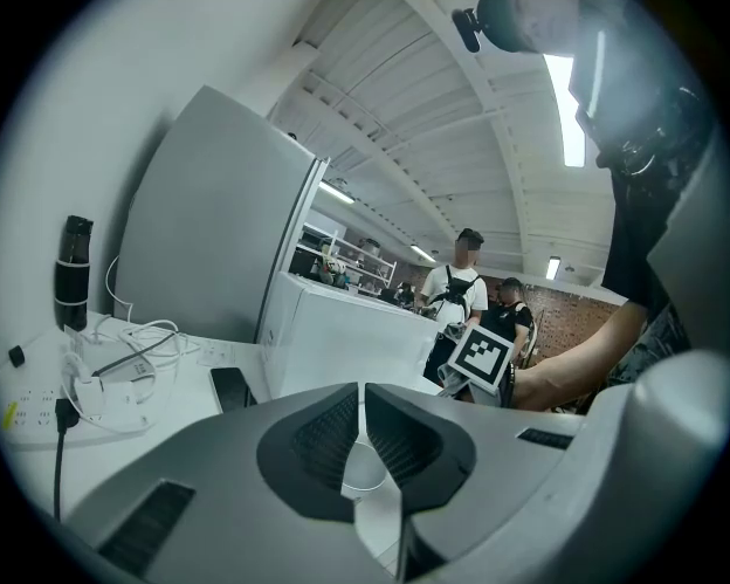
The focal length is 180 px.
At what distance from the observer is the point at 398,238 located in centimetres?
454.7

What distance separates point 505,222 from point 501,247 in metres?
1.094

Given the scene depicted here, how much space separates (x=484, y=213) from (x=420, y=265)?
6.941ft

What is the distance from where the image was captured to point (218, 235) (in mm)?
454

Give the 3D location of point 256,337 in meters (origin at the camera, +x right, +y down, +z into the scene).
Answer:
(-0.420, 0.177, 0.611)

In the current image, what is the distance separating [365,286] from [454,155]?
3.421 m

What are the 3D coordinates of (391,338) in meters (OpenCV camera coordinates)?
(0.064, 0.115, 0.421)

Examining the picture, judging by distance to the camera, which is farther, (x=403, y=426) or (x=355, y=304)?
(x=355, y=304)

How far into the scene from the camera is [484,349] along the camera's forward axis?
0.188m

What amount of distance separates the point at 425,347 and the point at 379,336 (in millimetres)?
218

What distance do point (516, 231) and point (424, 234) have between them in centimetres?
225.4

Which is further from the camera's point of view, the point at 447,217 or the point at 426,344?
the point at 447,217

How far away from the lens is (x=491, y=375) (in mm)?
169

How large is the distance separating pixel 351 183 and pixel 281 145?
3.201m

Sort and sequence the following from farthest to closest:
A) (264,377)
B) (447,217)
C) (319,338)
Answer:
1. (447,217)
2. (264,377)
3. (319,338)

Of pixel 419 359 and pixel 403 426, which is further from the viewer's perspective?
pixel 419 359

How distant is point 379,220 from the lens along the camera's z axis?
4.311m

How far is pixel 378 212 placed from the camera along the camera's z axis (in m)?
4.155

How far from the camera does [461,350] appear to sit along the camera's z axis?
0.652ft

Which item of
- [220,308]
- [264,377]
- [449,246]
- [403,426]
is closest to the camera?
[403,426]

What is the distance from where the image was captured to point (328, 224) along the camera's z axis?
436.6 centimetres

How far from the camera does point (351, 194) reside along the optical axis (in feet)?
12.132

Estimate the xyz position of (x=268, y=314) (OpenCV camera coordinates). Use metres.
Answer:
(-0.294, 0.068, 0.496)
